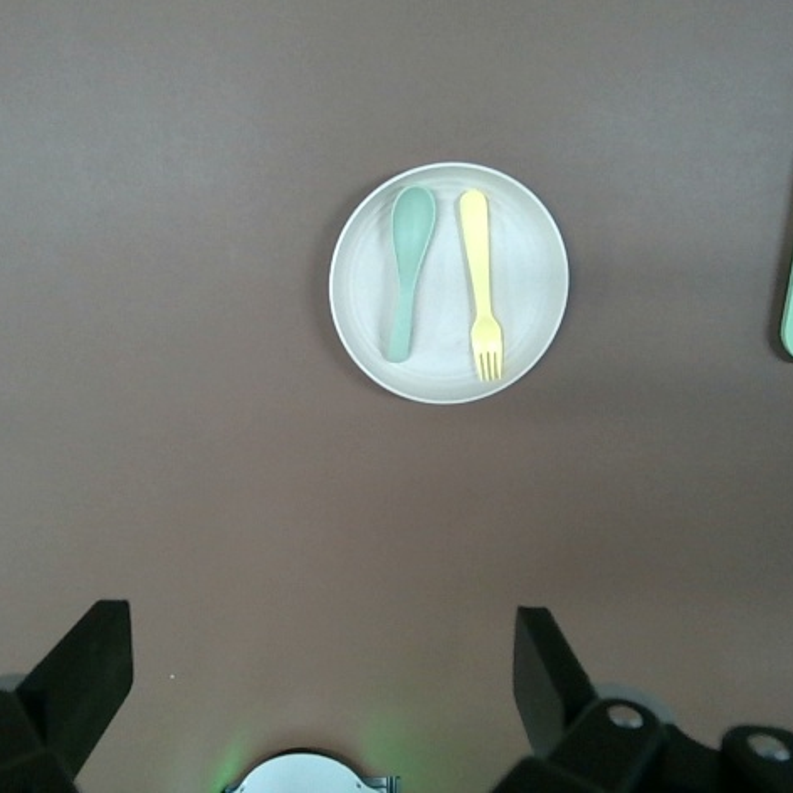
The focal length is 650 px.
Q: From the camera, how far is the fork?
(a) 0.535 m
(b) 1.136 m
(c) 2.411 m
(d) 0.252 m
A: a
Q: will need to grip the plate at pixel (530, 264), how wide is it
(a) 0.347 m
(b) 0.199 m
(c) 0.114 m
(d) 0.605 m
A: b
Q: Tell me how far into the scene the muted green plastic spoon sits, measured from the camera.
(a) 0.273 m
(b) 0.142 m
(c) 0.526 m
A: c
